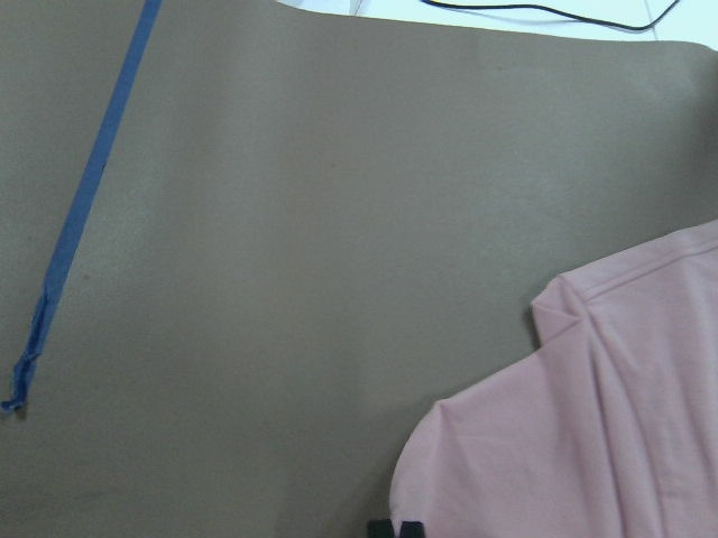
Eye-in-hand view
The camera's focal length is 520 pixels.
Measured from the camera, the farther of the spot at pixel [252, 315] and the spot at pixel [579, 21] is the spot at pixel [579, 21].
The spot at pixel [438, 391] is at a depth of 0.228 m.
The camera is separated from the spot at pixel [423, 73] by 0.310 m.
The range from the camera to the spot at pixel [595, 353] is 0.240 m.
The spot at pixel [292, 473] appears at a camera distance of 0.210 m.
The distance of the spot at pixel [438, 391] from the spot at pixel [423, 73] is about 0.190 m.
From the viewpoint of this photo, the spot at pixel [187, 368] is 0.225 m away.
